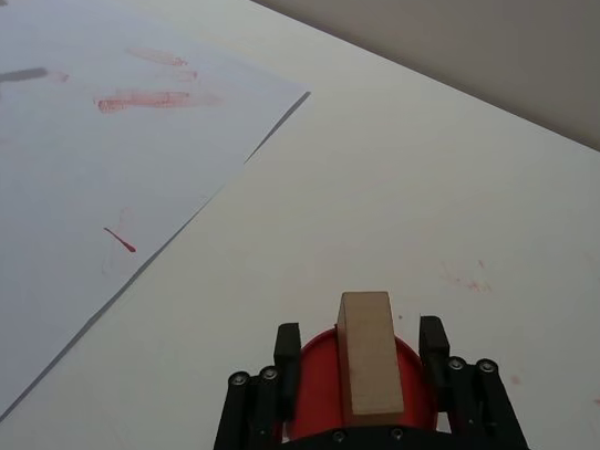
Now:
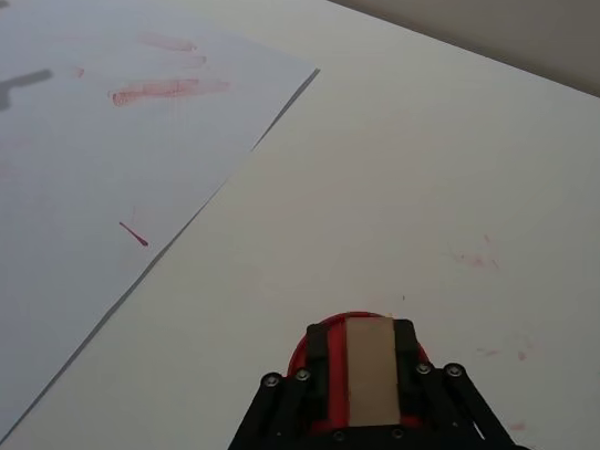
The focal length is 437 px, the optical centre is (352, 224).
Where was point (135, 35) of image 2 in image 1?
[126, 46]
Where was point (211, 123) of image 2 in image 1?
[202, 136]
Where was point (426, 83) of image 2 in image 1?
[416, 113]
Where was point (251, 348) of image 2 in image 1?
[238, 367]
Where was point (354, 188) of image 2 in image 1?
[347, 208]
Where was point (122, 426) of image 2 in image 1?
out of view
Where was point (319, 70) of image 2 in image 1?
[310, 92]
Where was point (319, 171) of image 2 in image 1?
[311, 190]
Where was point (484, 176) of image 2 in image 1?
[473, 203]
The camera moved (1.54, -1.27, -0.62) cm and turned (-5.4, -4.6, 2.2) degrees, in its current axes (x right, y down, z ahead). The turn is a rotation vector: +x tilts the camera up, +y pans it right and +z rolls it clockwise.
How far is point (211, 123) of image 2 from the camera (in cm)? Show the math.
In image 1: (202, 136)
Lens distortion: small
Without the rotation = (202, 136) rotated by (5.4, 4.6, -2.2) degrees = (233, 100)
Shift in y = 100 − 123 = -23 px
Pixels from centre = 100 − 224 = -124 px
Depth = (focal length × move down − pixels from centre × move ahead) / shift = (437 × (-1.27) − (-124) × (-0.62)) / (-23) = (-554.99 − 76.88) / (-23) = -631.87 / (-23) = 27.5 cm
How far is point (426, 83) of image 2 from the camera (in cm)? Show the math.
In image 1: (416, 113)
Lens distortion: small
Without the rotation = (416, 113) rotated by (5.4, 4.6, -2.2) degrees = (449, 63)
Shift in x = 449 − 426 = 23 px
Pixels from centre = 449 − 352 = 97 px
Depth = (focal length × move right − pixels from centre × move ahead) / shift = (437 × 1.54 − 97 × (-0.62)) / 23 = (672.98 − (-60.14)) / 23 = 733.12 / 23 = 31.9 cm
